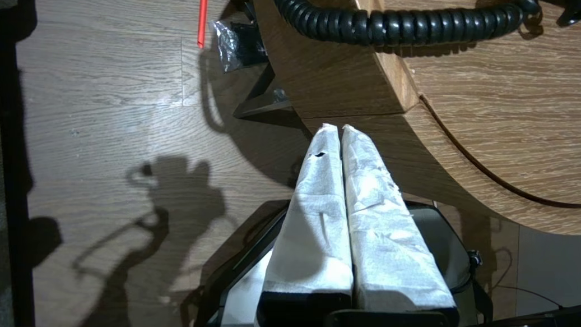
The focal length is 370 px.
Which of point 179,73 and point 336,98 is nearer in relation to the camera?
point 336,98

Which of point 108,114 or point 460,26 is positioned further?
point 108,114

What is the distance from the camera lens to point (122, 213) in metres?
0.786

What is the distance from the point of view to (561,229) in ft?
0.736

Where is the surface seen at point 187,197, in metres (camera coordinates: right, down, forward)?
(-0.229, 0.074, 0.823)

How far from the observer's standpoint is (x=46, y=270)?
751 mm

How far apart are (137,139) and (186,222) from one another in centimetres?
20.8

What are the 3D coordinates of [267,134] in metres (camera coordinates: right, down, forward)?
(-0.055, -0.070, 0.874)

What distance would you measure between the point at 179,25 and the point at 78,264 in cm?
54.7

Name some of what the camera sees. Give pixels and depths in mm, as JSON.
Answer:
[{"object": "plastic wrapper", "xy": [225, 46], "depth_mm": 840}, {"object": "red straw", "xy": [204, 0], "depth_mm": 826}]

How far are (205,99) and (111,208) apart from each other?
305 mm

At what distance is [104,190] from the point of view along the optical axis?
771 millimetres

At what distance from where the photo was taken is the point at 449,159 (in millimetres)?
203

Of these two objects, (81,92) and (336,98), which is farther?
(81,92)

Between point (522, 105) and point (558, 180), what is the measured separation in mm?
54

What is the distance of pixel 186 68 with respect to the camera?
0.812 m

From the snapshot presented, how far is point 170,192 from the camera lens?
81.1 centimetres

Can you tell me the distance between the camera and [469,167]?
0.677 ft
